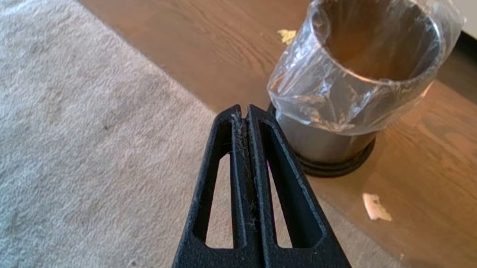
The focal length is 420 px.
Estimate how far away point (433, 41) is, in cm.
62.5
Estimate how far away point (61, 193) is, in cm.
79.9
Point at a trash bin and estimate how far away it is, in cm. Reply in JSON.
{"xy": [368, 50], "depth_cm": 73.5}
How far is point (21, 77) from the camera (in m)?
0.914
